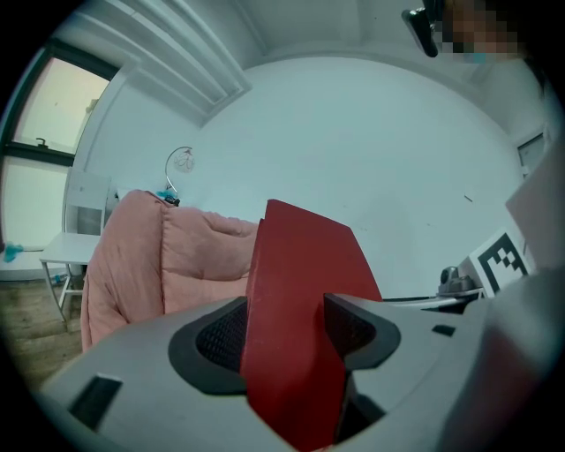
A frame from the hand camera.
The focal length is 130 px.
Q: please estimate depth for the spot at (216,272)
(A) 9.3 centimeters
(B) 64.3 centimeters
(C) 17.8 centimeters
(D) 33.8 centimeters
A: D
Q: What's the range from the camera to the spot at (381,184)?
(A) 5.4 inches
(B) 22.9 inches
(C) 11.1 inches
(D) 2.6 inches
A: B
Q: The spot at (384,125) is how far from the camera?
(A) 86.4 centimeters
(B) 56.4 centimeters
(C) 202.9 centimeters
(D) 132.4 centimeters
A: B
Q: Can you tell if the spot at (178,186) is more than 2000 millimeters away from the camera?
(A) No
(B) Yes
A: A
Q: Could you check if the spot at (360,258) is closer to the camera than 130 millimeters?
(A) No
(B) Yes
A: A
